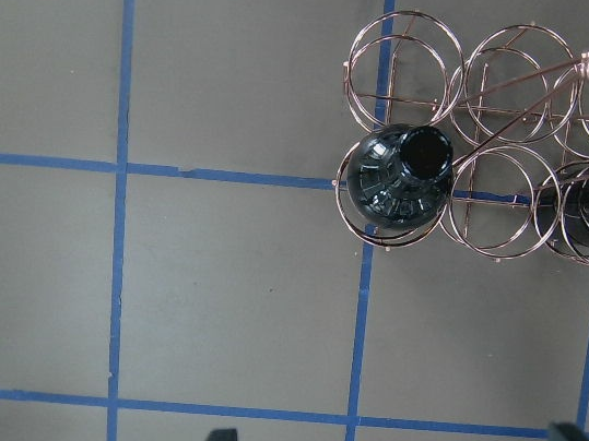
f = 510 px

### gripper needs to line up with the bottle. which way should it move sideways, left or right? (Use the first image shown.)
right

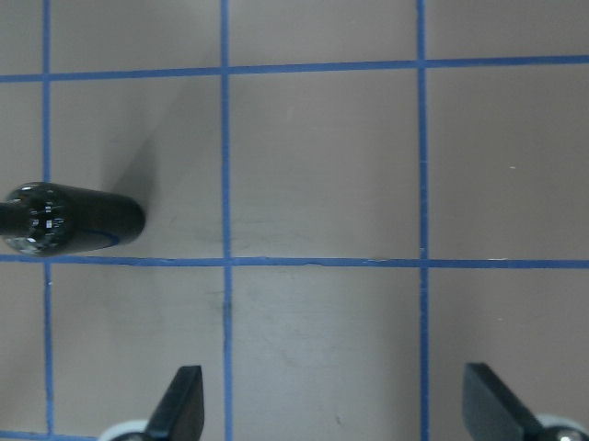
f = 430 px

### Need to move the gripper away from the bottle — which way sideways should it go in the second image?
right

